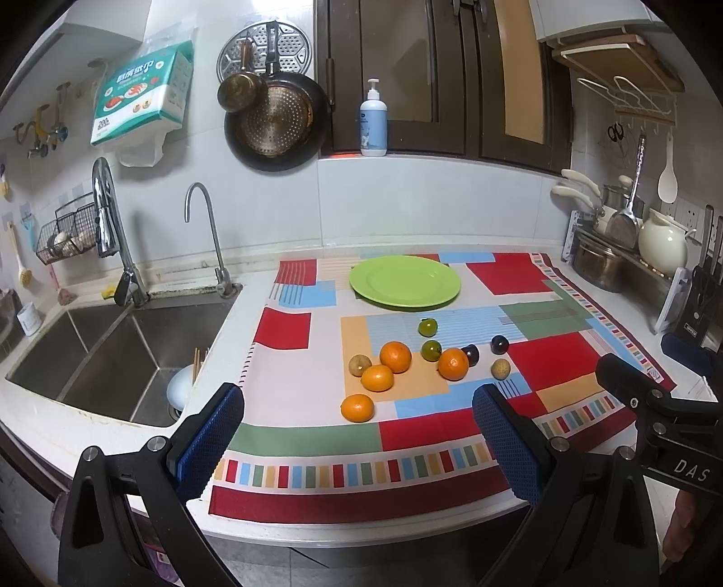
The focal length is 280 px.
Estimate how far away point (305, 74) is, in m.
0.423
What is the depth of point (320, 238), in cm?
63.0
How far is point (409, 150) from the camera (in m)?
0.593
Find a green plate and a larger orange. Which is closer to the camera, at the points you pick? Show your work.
Green plate: pixel (395, 280), depth: about 56.0 cm
Larger orange: pixel (395, 355), depth: about 33.5 cm
Depths: 33.5 < 56.0
Closer to the camera: larger orange
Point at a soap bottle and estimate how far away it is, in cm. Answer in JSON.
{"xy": [373, 113], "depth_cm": 48.7}
